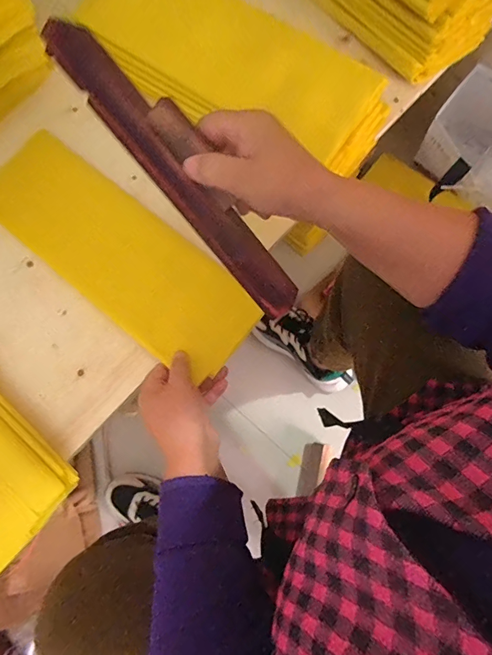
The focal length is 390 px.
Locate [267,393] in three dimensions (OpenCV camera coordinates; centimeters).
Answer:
(4.6, 14.1, 83.2)

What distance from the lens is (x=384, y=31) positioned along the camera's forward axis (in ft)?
1.614

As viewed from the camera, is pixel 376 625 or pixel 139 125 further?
pixel 139 125

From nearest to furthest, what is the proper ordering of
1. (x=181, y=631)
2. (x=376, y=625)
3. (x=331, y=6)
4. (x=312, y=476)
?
(x=376, y=625)
(x=181, y=631)
(x=331, y=6)
(x=312, y=476)

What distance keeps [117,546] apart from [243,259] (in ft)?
1.135

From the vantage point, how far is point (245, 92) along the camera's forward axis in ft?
1.544

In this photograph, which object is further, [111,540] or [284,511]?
[111,540]

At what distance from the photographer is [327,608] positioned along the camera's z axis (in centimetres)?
20.3

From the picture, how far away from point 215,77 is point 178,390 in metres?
0.389

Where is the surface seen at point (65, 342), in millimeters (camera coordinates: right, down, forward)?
(-205, 17, 440)

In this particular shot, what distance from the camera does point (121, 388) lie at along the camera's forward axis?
0.422 meters

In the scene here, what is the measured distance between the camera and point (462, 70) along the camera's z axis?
29.19 inches

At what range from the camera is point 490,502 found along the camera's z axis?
7.13 inches

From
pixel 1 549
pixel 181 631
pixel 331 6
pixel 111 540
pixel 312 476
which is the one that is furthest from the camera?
pixel 312 476

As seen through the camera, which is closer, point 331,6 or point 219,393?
point 219,393

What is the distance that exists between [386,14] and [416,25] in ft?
0.156

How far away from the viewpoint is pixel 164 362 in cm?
40.9

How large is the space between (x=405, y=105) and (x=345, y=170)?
0.157 metres

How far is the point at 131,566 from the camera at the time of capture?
42.0 cm

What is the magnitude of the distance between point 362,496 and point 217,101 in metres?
0.474

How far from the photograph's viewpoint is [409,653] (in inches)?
6.29

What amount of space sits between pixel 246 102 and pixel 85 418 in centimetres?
41.3

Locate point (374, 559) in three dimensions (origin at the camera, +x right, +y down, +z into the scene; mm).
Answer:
(60, 109, 182)
